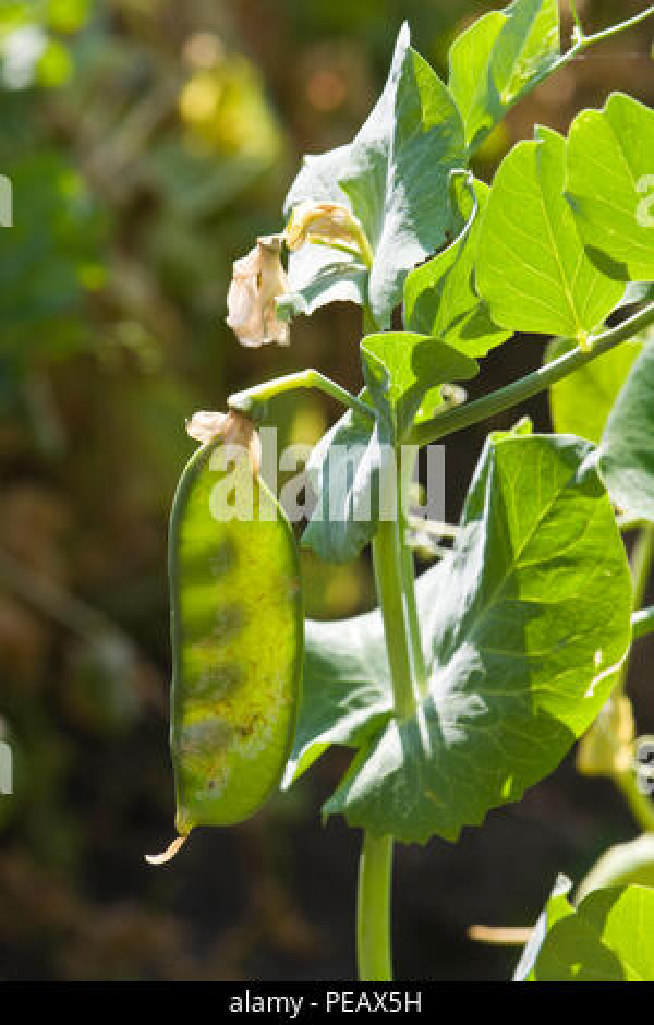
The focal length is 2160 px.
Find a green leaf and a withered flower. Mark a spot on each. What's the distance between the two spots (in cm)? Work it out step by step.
Green leaf: at (504, 648), depth ≈ 34.5 cm
Withered flower: at (258, 295), depth ≈ 32.8 cm
Gap across the image ≈ 6.7 cm
Depth gap = 34.5 − 32.8 = 1.7 cm
Total distance = √(gap across the image² + depth gap²) = √(6.7² + 1.7²) = 6.9 cm
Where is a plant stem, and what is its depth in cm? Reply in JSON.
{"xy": [402, 707], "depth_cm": 36.2}
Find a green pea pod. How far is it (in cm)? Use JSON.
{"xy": [232, 640], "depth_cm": 32.6}
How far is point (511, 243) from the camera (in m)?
0.325
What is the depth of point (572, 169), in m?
0.317
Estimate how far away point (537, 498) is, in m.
0.333
